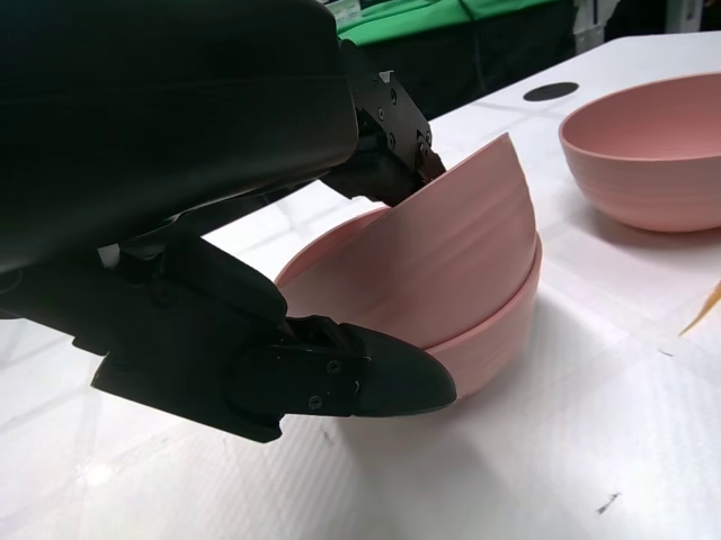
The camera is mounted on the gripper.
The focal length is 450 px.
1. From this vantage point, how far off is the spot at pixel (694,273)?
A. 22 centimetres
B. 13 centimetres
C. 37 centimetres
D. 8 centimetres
A.
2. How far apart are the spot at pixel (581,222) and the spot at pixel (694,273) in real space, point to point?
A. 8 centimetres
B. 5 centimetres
A.
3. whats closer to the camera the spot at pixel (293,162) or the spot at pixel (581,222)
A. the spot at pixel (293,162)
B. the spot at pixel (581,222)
A.
